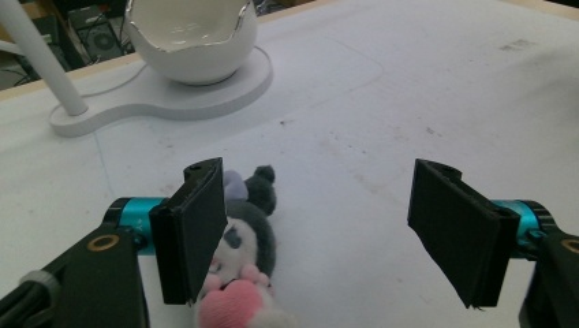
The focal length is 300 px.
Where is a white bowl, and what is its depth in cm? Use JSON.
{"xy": [191, 36], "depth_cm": 35.9}
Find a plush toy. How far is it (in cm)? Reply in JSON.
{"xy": [235, 304], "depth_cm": 13.4}
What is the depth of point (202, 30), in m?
0.365
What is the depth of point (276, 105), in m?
0.327
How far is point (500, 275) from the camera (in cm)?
7.0
